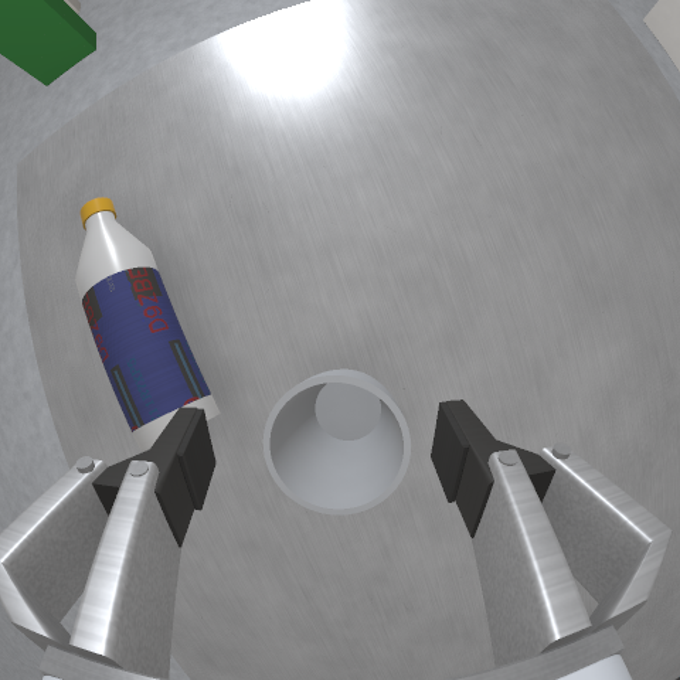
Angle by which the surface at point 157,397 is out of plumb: 64 degrees
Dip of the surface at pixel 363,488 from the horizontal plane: 88 degrees
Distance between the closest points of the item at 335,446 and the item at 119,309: 57 mm
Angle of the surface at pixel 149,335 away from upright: 44 degrees
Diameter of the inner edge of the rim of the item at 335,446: 63 mm
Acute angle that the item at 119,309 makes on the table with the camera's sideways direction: 64 degrees
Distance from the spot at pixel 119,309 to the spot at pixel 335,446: 172 mm
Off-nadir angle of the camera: 5 degrees
